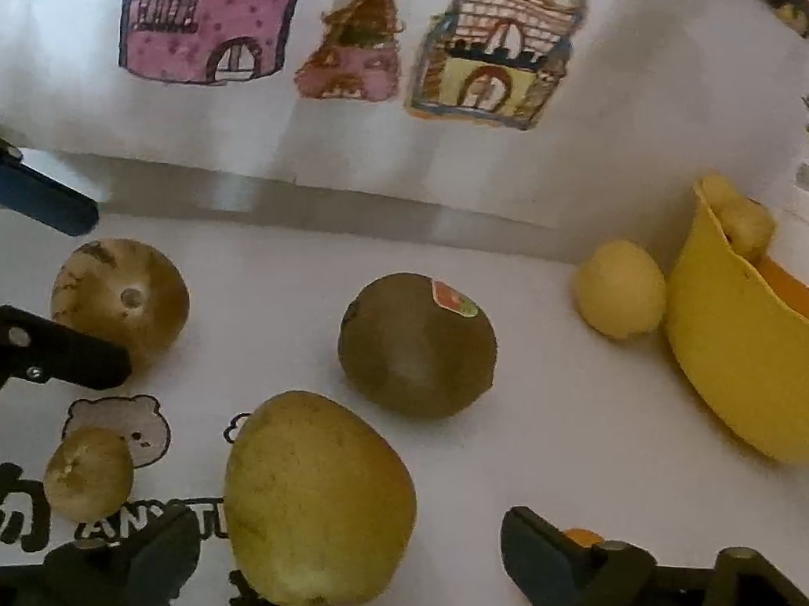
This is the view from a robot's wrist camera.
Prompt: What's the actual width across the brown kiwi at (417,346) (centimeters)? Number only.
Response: 6.3

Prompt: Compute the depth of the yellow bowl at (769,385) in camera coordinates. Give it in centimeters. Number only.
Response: 25.7

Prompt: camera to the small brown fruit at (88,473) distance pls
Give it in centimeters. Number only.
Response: 15.7

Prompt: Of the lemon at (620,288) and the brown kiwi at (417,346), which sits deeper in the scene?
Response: lemon

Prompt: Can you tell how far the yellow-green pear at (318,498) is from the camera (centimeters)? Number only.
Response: 14.7

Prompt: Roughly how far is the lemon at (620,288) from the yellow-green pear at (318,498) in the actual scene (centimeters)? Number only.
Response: 23.9

